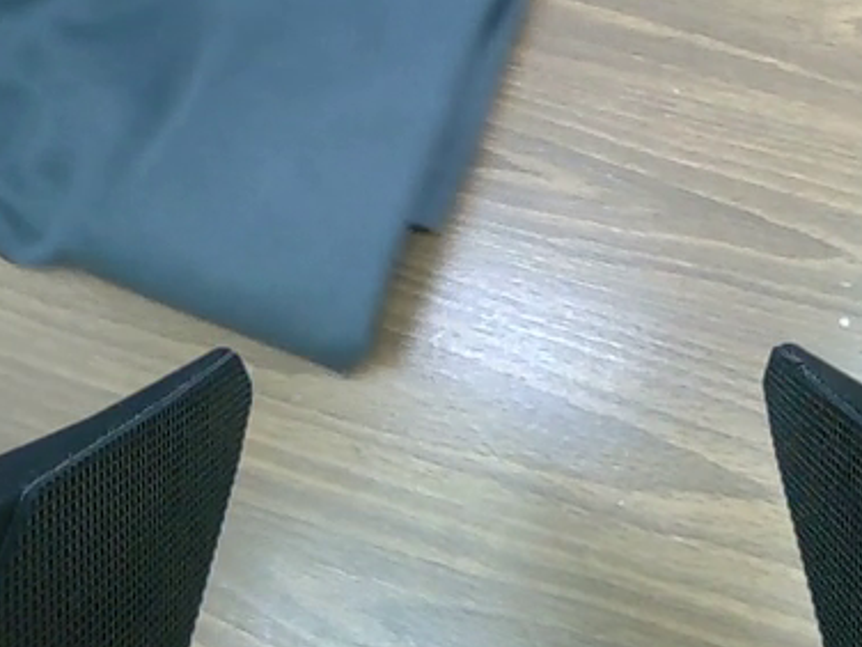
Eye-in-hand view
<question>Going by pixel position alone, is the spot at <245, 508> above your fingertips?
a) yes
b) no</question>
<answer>b</answer>
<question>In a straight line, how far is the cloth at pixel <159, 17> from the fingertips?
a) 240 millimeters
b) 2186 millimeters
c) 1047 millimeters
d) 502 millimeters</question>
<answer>a</answer>
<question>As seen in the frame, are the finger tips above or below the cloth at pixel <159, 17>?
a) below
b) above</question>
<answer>a</answer>
